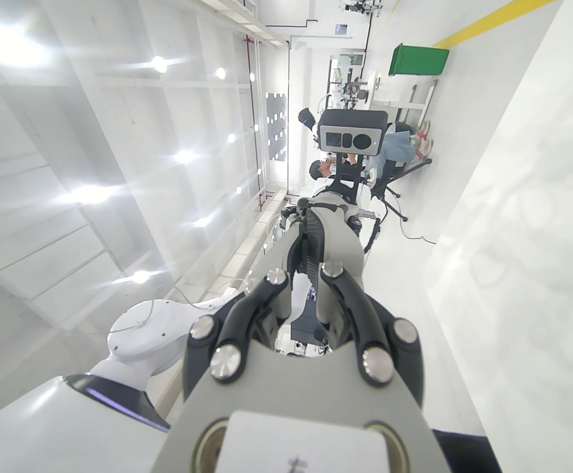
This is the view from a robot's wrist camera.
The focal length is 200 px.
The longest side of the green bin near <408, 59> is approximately 49.5 centimeters.
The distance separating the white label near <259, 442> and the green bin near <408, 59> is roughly 260.3 centimeters.
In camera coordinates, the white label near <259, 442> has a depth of 4.3 centimeters.
